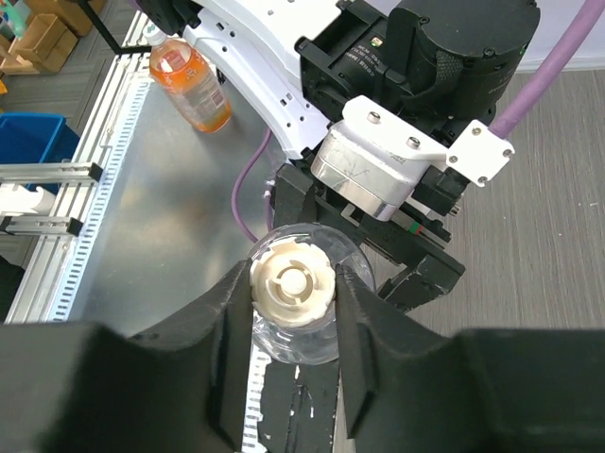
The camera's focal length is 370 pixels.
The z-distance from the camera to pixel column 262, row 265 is 5.2 inches.
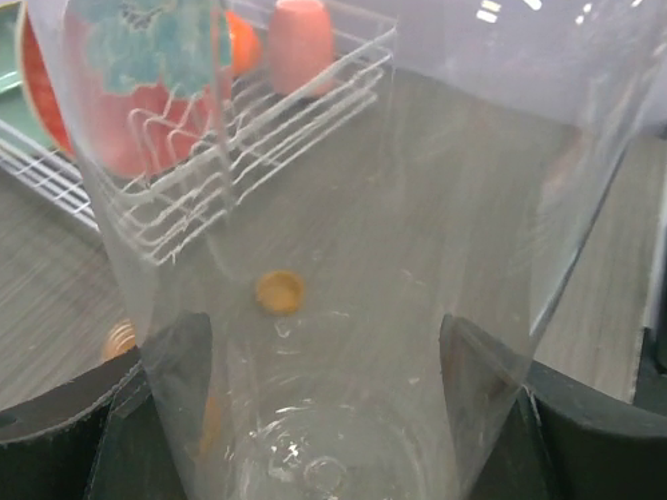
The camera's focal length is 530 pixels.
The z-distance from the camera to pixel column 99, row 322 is 16.9 inches.
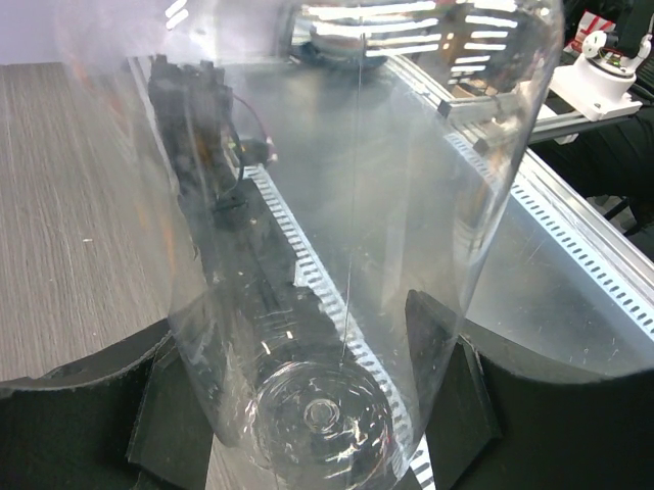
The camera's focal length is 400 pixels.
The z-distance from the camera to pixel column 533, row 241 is 21.8 inches.
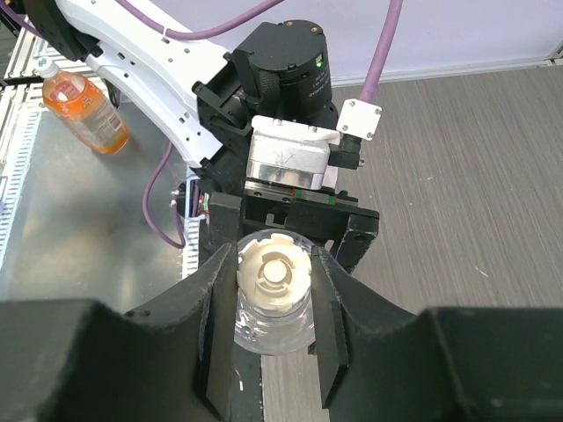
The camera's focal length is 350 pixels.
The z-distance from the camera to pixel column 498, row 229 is 23.4 inches.
